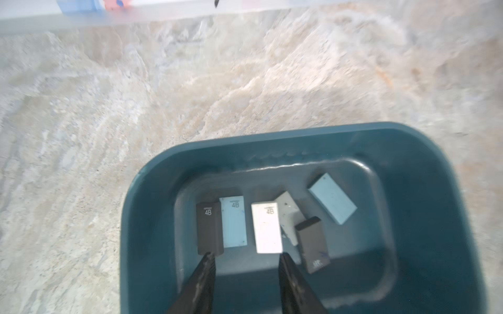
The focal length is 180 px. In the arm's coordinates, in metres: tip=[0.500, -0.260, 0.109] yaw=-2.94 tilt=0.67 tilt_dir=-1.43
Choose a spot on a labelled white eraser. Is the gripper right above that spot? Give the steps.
Labelled white eraser: pixel (264, 209)
Spot straight below the gripper: (245, 231)
Offset right in the picture ≈ 0.017 m
Offset up in the picture ≈ 0.019 m
Picture right, in the arm's axes = (cos(yaw), sin(yaw)) = (cos(-2.94), sin(-2.94)) = (-0.980, -0.200)
Picture up, in the arm's axes = (-sin(yaw), cos(yaw)) = (0.200, -0.980)
Move = offset right × picture right + offset up × picture up = 0.017 × (-0.980, -0.200) + 0.019 × (0.200, -0.980) = (-0.013, -0.022) m
Goal = tip + move = (0.500, -0.260) + (-0.013, -0.022) = (0.487, -0.282) m
Distance to move = √((-0.013)² + (-0.022)²) = 0.026 m
Lined up (within 0.02 m)? 0.026 ≥ 0.02, so no
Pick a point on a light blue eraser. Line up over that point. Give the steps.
Light blue eraser: pixel (327, 192)
Spot straight below the gripper: (245, 231)
Offset right in the picture ≈ 0.083 m
Offset up in the picture ≈ 0.034 m
Picture right, in the arm's axes = (cos(yaw), sin(yaw)) = (cos(-2.94), sin(-2.94)) = (-0.980, -0.200)
Picture up, in the arm's axes = (-sin(yaw), cos(yaw)) = (0.200, -0.980)
Move = offset right × picture right + offset up × picture up = 0.083 × (-0.980, -0.200) + 0.034 × (0.200, -0.980) = (-0.075, -0.050) m
Goal = tip + move = (0.500, -0.260) + (-0.075, -0.050) = (0.425, -0.310) m
Distance to move = √((-0.075)² + (-0.050)²) = 0.090 m
Lined up before moving (within 0.02 m)? 0.090 ≥ 0.02, so no
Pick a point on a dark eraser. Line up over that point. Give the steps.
Dark eraser: pixel (208, 211)
Spot straight below the gripper: (245, 231)
Offset right in the picture ≈ -0.035 m
Offset up in the picture ≈ 0.018 m
Picture right, in the arm's axes = (cos(yaw), sin(yaw)) = (cos(-2.94), sin(-2.94)) = (-0.980, -0.200)
Picture up, in the arm's axes = (-sin(yaw), cos(yaw)) = (0.200, -0.980)
Move = offset right × picture right + offset up × picture up = -0.035 × (-0.980, -0.200) + 0.018 × (0.200, -0.980) = (0.038, -0.011) m
Goal = tip + move = (0.500, -0.260) + (0.038, -0.011) = (0.538, -0.271) m
Distance to move = √(0.038² + (-0.011)²) = 0.040 m
Lined up before moving (within 0.02 m)? 0.040 ≥ 0.02, so no
